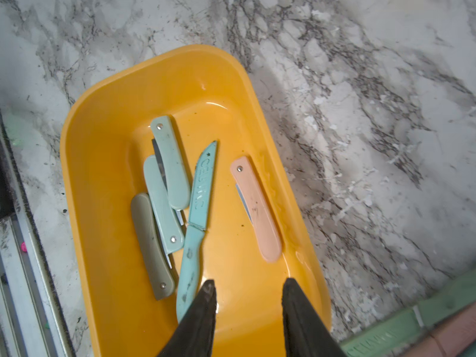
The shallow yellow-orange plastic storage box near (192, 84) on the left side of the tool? yes
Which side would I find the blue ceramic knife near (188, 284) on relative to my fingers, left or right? left
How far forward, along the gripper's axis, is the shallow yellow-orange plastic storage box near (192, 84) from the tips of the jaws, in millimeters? approximately 158 mm
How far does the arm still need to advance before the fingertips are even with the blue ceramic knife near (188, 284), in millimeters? approximately 64 mm
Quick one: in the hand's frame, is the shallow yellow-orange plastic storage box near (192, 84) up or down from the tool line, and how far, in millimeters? 75 mm up
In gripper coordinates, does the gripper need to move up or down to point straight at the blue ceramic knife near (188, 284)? down
